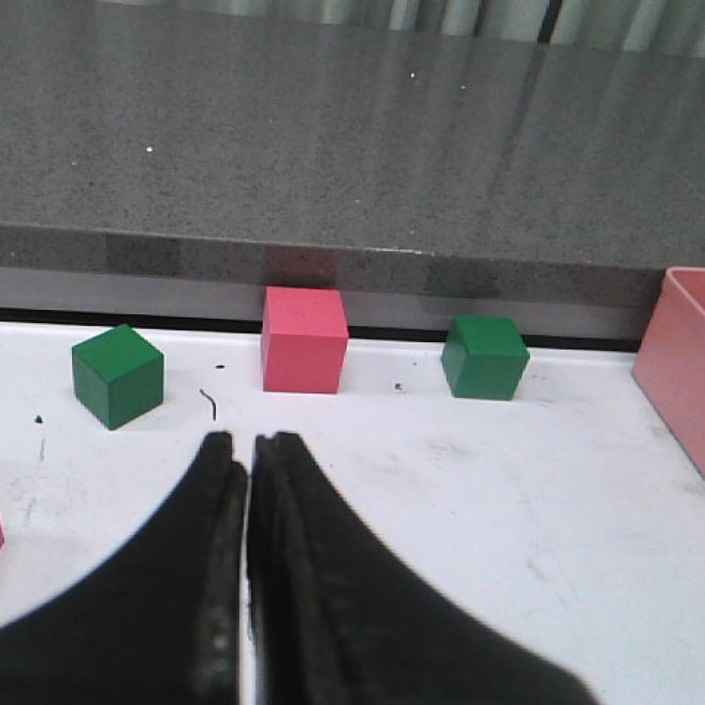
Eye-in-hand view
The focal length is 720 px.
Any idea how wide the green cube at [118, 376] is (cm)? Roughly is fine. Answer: 7 centimetres.
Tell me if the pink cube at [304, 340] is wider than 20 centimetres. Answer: Nope.
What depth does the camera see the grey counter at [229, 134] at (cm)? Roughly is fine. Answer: 72 centimetres.
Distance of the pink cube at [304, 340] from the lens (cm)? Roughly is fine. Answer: 54 centimetres.
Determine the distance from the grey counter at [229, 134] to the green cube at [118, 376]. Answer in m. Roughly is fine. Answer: 0.33 metres.
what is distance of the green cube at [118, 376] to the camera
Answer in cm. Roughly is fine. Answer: 50 centimetres.
